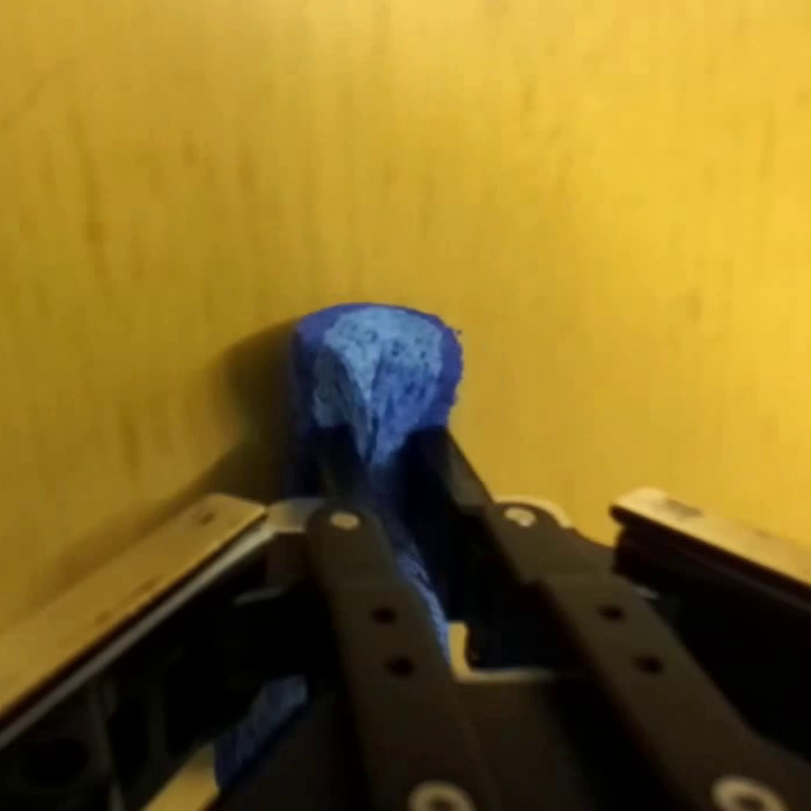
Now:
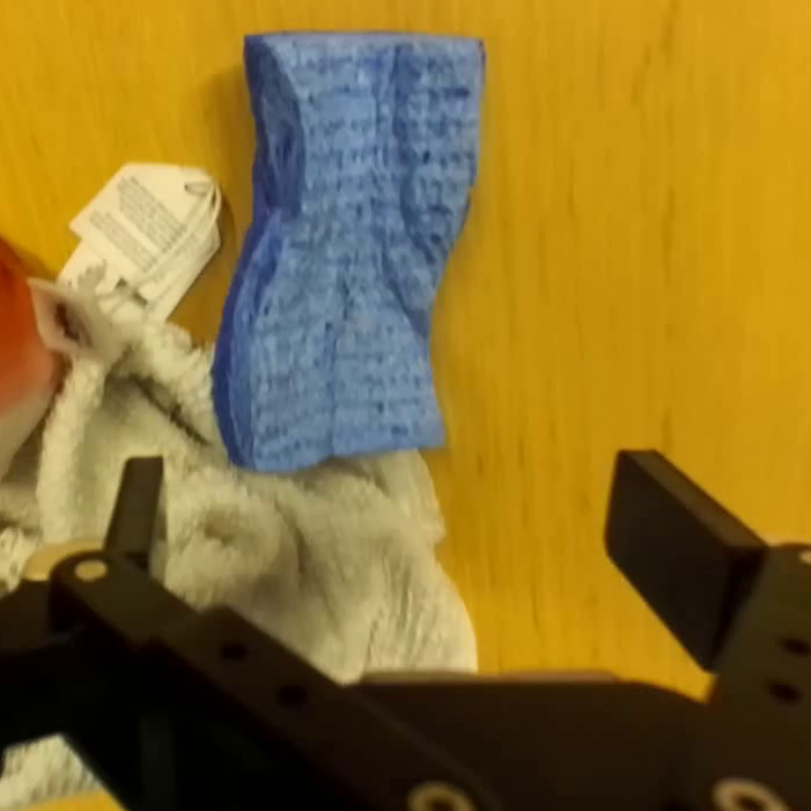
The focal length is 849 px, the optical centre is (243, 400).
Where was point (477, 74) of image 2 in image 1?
moved
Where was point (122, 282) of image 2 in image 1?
out of view
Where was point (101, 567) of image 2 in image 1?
on the gripper
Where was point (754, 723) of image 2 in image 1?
on the gripper
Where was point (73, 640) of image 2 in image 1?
on the gripper
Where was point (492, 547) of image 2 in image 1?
out of view
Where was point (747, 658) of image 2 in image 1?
on the gripper
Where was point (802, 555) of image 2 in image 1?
on the gripper
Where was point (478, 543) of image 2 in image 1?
out of view
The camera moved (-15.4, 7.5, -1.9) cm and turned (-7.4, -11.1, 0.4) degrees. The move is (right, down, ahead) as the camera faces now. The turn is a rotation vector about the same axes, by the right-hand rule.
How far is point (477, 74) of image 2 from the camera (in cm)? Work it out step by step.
In image 1: it moved, so can't triangulate
Estimated depth ≈ 19.9 cm
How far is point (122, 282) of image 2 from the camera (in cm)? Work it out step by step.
In image 1: out of view, so can't triangulate
Estimated depth ≈ 24.4 cm
